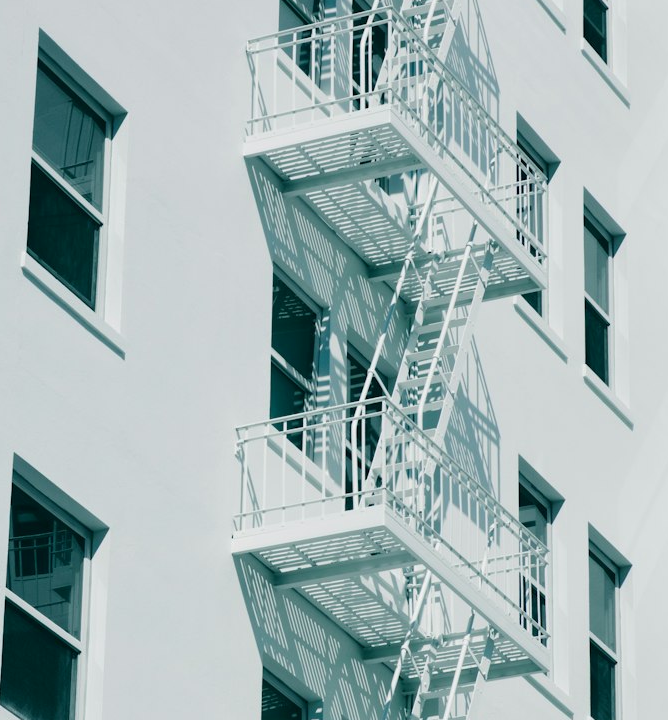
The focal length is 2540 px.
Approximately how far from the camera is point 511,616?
2752cm

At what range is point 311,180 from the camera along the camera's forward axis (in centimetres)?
2516

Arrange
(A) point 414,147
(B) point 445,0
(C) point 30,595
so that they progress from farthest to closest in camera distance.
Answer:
1. (B) point 445,0
2. (A) point 414,147
3. (C) point 30,595

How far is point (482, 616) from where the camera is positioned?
79.5ft

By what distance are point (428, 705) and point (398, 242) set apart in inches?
188

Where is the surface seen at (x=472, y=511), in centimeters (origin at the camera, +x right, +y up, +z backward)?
(151, -165, -2761)

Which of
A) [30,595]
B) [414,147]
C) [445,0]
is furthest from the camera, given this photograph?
[445,0]

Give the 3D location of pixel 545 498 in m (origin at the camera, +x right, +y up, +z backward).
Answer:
(2.49, -1.63, -29.90)

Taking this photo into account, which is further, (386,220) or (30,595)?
(386,220)

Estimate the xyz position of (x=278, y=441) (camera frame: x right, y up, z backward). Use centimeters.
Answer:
(-52, -77, -2402)

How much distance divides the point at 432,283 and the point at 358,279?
945mm

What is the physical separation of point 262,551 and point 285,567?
2.09 ft

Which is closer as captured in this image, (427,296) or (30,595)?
(30,595)

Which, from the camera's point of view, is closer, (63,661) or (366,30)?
(63,661)

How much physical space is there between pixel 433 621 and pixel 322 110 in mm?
5373

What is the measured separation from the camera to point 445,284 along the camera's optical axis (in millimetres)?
27126

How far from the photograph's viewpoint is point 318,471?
2465 cm

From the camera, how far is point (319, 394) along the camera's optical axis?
25175 mm

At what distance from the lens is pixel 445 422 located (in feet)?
83.3

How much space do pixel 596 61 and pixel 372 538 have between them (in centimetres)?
1280

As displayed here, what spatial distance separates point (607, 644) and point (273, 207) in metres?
8.47

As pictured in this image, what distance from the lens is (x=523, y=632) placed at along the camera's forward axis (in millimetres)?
24708

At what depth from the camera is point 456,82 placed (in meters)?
26.8
